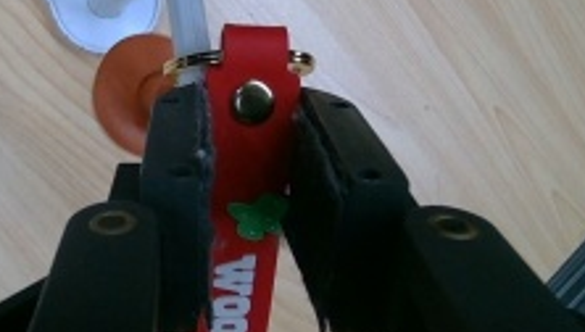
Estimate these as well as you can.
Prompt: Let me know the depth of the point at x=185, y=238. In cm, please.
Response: The depth is 7.7cm.

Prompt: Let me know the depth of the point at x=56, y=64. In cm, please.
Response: The depth is 29.3cm.

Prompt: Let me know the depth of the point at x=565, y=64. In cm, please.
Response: The depth is 42.9cm.

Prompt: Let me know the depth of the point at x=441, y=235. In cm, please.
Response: The depth is 7.4cm.

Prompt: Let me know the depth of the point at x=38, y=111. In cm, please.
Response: The depth is 29.3cm.

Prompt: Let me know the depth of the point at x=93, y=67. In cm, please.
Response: The depth is 30.1cm.

